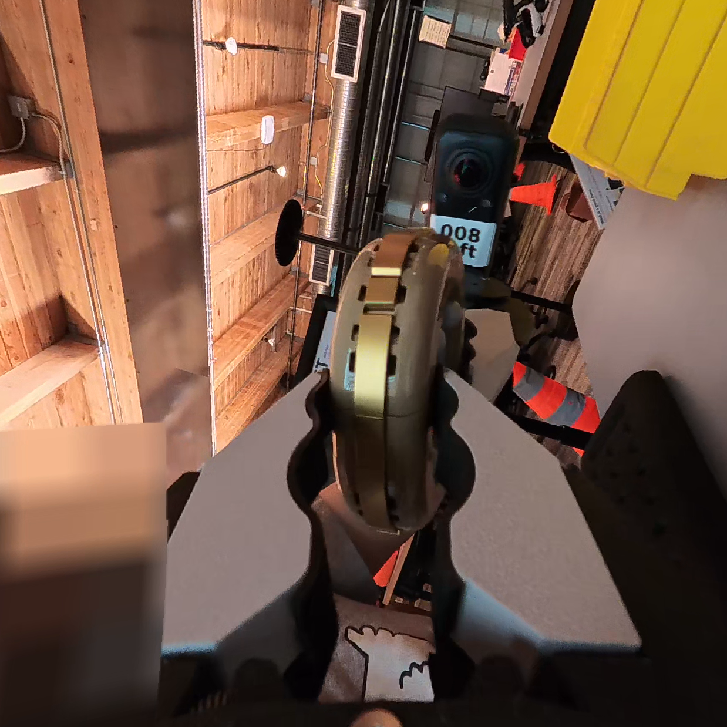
1. Looking at this photo, what's the depth of the spot at <140, 20> (centimetres)? Just the number.
258
2. The spot at <496, 371> — depth (centimetres)? Just the number.
19
3. how far is it the spot at <300, 639> to the spot at <524, 516>
(Unit: centimetres) Just the number.
4
4. How much distance separates the camera from the spot at <147, 180> (centimetres)? Just the number.
299
5. Depth to the spot at <524, 516>, please. (Unit: centimetres) Just the number.
8
6. does the spot at <133, 347> sit closer to the lens than the spot at <157, 188> does
(yes/no)
no
